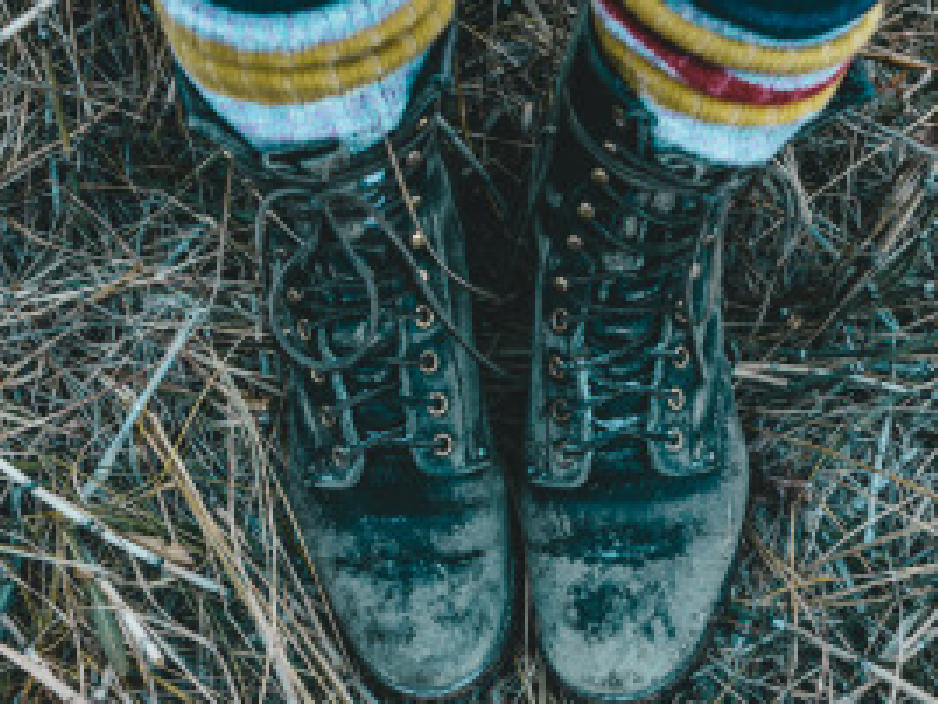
Which is farther out, the black leather boot at (628, 401) or the knitted sock at (313, 54)?
the black leather boot
Distance of the surface at (222, 681) from the lens in cm? A rough figure will do.
~57 cm
How far is the surface at (852, 376) from me, looking through this camera in cm? A rough figure will do.
~61 cm
Depth to the surface at (505, 43), please. Report lengths in cm. A rough figure will do.
~64 cm
How far are the black leather boot at (628, 401) and the knitted sock at (313, 54) from each other in cm? A rough figure will do.
~24 cm
